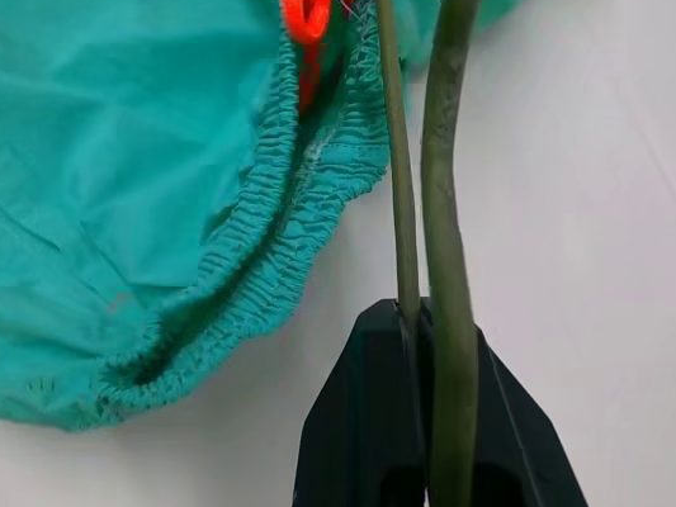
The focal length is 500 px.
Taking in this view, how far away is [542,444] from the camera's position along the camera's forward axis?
6.1cm

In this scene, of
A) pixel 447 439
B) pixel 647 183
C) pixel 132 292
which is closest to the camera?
pixel 447 439

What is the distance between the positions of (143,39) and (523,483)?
0.602ft

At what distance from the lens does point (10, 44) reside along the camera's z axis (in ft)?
0.565

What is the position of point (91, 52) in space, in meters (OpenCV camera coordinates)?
(-0.085, -0.069, 0.176)

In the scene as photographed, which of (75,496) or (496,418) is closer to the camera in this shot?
(496,418)

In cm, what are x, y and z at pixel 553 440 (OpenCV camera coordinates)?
(2.7, 2.4, 6.2)

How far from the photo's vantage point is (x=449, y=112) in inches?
2.70

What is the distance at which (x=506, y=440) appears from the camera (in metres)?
0.061

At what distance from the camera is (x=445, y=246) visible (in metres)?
0.072

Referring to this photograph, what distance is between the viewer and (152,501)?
0.534 ft

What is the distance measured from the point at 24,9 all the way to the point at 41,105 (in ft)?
0.122

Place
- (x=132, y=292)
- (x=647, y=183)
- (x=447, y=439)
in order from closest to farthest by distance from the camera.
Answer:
(x=447, y=439)
(x=132, y=292)
(x=647, y=183)

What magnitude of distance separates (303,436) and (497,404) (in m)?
0.026

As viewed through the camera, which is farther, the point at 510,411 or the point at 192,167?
the point at 192,167

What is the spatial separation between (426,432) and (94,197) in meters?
0.137

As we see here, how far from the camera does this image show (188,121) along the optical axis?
17.8cm

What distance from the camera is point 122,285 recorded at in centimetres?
15.2

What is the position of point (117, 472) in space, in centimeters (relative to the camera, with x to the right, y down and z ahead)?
(-7.1, 7.0, 16.0)

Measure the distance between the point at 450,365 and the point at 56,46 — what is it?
17.8cm

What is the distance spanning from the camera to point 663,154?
0.315m

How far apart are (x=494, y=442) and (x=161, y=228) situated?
126 mm

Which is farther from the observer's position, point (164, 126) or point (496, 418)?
point (164, 126)
